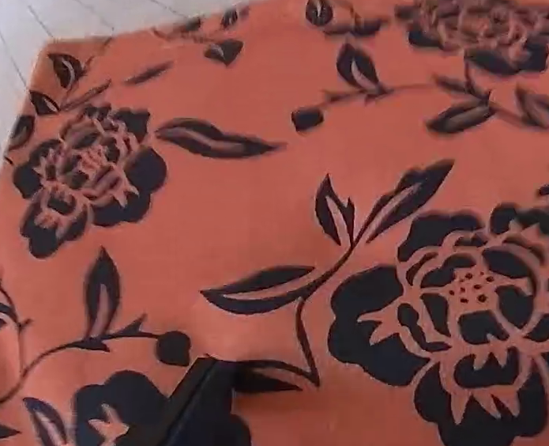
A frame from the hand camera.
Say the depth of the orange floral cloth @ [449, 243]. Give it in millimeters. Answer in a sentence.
The camera sees the orange floral cloth @ [449, 243] at a depth of 133 millimeters.
